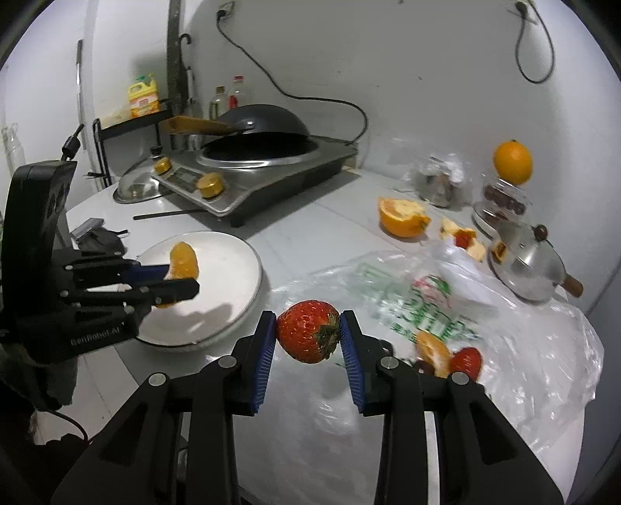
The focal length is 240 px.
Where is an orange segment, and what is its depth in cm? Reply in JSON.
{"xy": [402, 218], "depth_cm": 34.9}
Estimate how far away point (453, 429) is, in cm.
4.5
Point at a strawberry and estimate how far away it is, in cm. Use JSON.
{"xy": [307, 328], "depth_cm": 10.8}
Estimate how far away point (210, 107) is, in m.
0.71
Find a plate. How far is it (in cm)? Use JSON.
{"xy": [229, 265], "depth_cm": 30.2}
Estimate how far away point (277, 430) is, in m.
0.15
